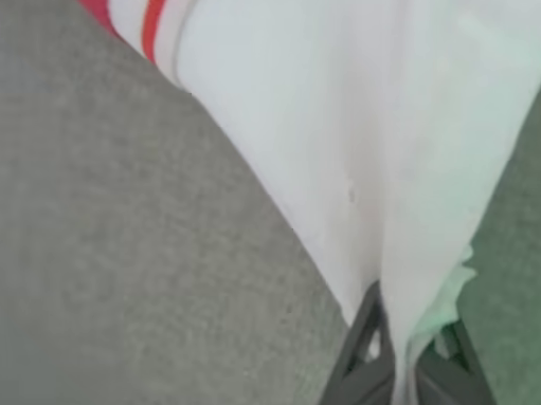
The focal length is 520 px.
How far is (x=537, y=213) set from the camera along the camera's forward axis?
3.97 inches

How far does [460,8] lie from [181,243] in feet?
0.30

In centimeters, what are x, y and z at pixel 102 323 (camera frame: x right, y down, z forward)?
(-4.8, 3.5, 16.7)

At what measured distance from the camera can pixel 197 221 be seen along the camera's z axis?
0.14 meters

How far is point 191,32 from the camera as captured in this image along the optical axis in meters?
0.12

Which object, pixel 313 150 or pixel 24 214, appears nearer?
pixel 313 150

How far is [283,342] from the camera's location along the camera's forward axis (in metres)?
0.14

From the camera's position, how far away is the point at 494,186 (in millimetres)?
101

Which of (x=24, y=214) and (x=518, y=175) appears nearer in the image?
(x=518, y=175)

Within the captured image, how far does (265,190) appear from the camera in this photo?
13.2 centimetres

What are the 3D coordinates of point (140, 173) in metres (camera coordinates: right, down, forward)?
(-0.034, -0.008, 0.151)

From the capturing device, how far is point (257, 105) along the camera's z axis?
117 millimetres

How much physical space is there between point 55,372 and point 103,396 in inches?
0.77

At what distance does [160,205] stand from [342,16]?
7.2cm

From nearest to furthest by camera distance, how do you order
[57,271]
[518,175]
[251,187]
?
[518,175]
[251,187]
[57,271]

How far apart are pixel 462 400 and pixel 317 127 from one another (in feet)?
0.21

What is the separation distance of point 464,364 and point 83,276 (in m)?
0.12

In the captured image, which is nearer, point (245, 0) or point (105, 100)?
point (245, 0)

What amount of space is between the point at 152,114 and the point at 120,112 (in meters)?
0.01

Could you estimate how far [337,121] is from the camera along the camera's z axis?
0.11 meters

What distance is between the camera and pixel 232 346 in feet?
0.47

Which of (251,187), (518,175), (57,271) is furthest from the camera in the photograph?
(57,271)

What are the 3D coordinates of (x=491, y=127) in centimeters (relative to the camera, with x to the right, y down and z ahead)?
(4.4, -1.5, 9.8)
